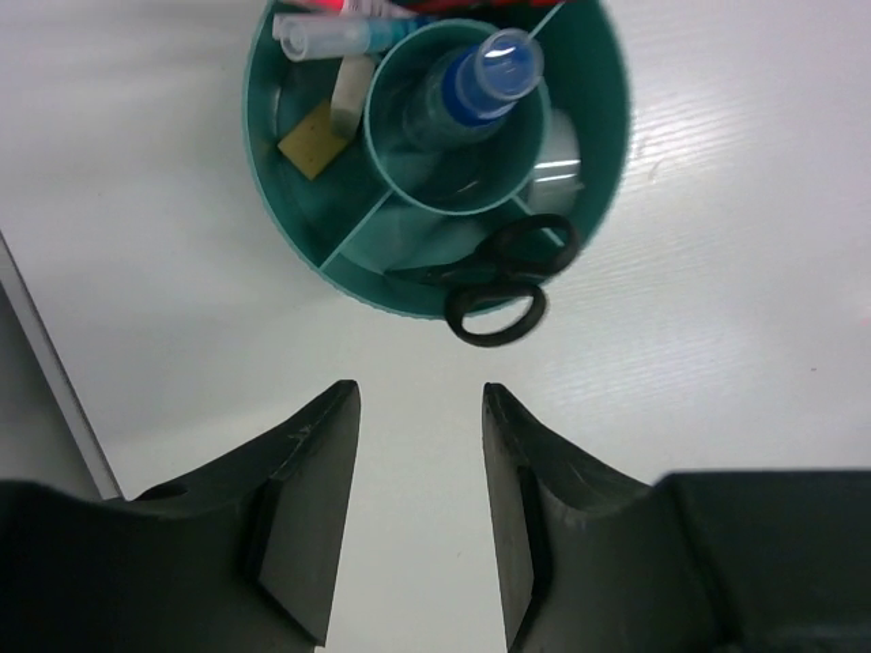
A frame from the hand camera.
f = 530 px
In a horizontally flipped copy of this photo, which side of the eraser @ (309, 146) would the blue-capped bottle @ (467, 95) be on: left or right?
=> left
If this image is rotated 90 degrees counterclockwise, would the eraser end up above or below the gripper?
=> below
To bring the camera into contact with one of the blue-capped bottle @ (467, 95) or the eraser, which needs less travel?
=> the blue-capped bottle
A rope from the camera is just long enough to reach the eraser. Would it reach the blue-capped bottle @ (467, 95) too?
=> yes
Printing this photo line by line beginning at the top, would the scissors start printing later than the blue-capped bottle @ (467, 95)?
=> yes
